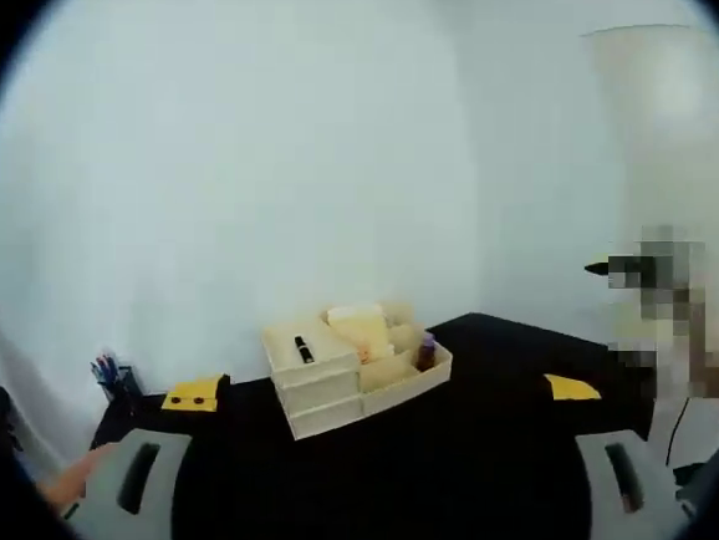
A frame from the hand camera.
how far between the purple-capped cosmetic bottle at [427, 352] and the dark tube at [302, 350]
10 inches
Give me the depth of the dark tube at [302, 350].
17 inches
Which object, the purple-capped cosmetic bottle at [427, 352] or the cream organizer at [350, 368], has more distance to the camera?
the purple-capped cosmetic bottle
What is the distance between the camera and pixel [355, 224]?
25 inches
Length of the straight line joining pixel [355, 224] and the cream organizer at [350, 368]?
14 inches
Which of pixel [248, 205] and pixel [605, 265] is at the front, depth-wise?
pixel [605, 265]
